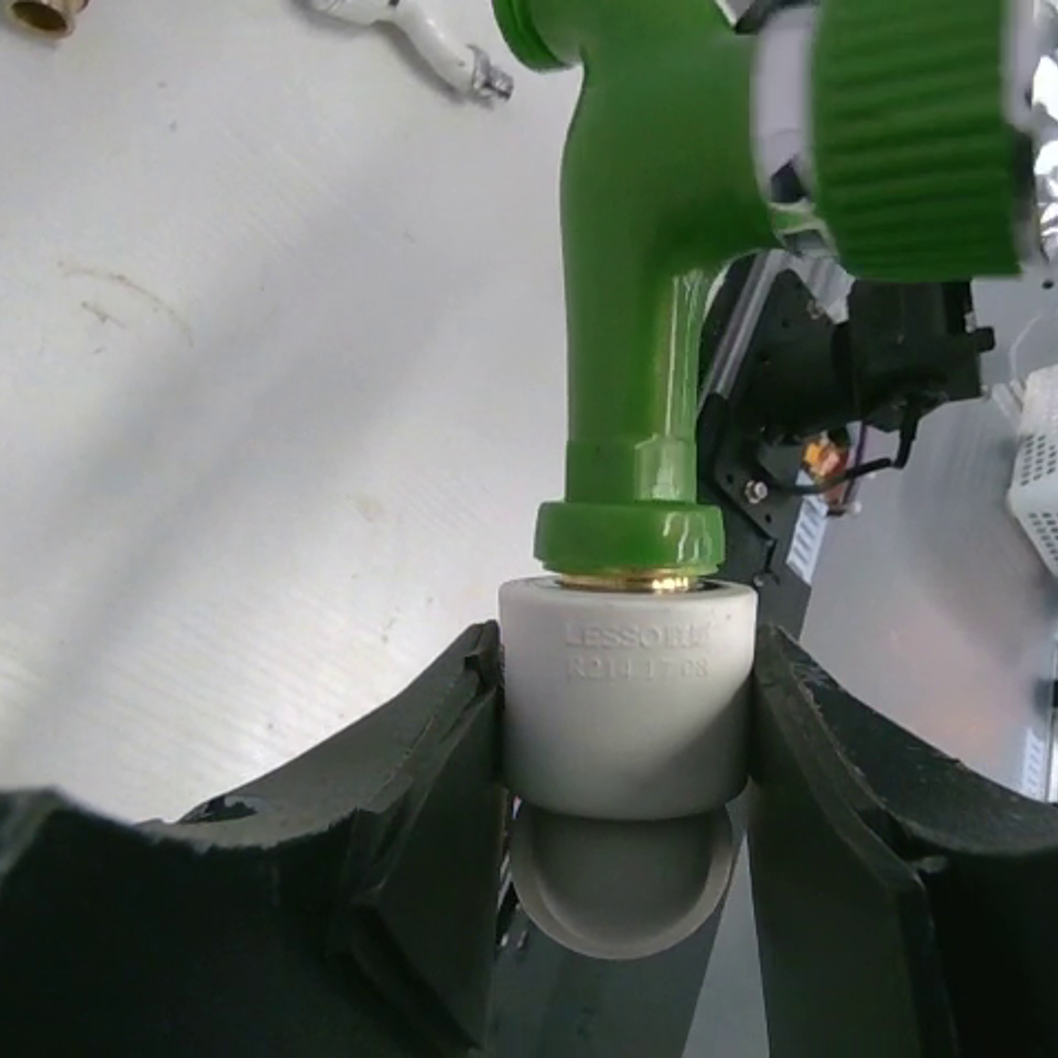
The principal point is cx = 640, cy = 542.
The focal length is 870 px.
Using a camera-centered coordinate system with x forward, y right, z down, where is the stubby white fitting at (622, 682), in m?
[0.113, -0.002, 0.018]
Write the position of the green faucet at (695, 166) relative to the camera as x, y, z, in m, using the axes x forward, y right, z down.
[0.110, 0.007, -0.048]
